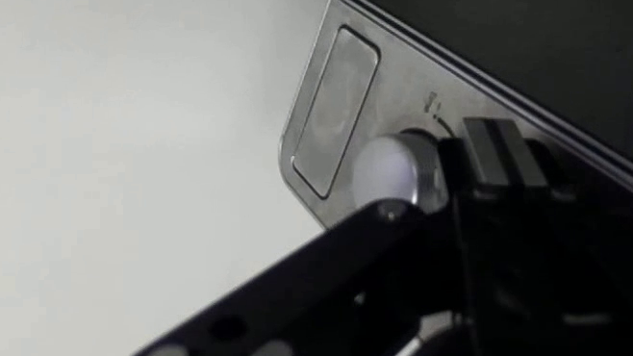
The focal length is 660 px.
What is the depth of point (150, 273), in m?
0.271
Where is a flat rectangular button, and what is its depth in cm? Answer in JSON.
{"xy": [336, 112], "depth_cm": 23.8}
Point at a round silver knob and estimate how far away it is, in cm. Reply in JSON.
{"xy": [384, 172], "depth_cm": 19.8}
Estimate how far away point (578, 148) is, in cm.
16.2
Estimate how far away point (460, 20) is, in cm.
19.7
